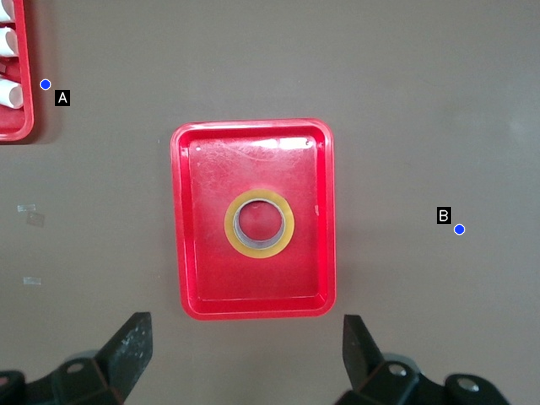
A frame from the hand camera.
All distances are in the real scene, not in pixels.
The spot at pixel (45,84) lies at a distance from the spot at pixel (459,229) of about 76 centimetres.
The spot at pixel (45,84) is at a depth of 55 centimetres.
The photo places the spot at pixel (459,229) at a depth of 58 centimetres.
